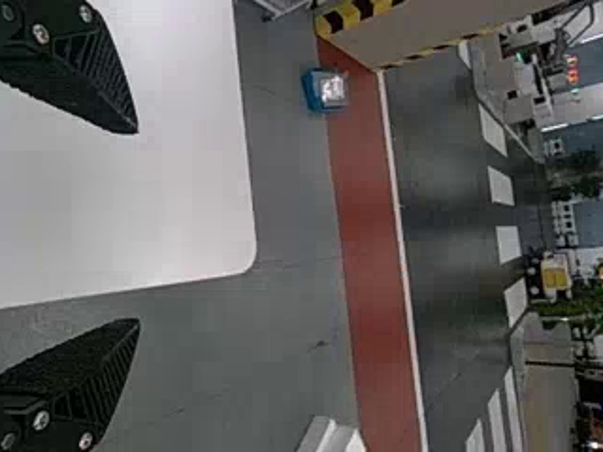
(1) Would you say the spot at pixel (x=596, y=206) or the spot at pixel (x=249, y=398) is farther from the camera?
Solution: the spot at pixel (x=596, y=206)
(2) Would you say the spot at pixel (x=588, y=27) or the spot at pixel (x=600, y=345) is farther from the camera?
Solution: the spot at pixel (x=588, y=27)
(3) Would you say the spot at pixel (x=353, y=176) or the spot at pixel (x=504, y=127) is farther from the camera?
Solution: the spot at pixel (x=504, y=127)
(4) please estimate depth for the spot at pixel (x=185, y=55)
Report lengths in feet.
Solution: 1.6ft
